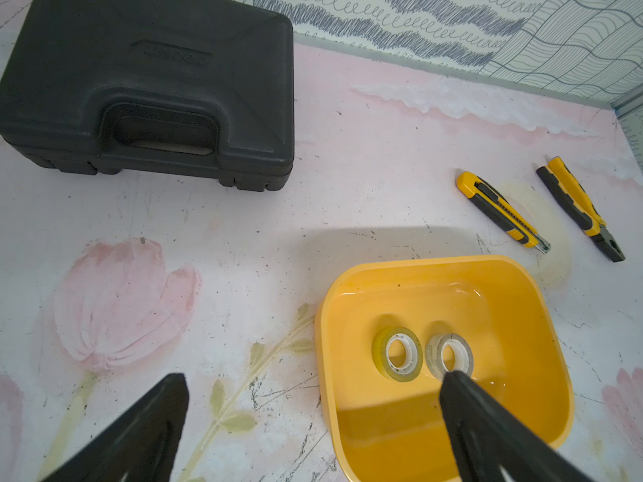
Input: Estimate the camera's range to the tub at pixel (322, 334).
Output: 214 mm
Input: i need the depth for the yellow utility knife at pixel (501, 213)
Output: 372 mm
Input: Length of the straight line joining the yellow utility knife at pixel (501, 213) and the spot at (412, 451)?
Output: 294 mm
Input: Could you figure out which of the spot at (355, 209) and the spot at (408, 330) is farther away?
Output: the spot at (355, 209)
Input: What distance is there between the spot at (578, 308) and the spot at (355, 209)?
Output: 343 mm
